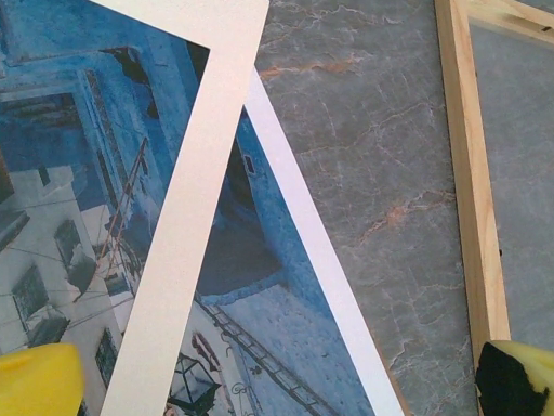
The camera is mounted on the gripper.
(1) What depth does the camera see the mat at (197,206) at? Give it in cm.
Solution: 21 centimeters
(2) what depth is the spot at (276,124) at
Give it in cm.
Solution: 24 centimeters
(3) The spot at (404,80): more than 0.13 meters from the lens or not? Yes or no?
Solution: yes
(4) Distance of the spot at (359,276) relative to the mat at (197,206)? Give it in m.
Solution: 0.10 meters
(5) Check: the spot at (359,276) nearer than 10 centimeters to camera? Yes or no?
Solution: no
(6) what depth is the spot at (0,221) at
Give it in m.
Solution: 0.18 meters
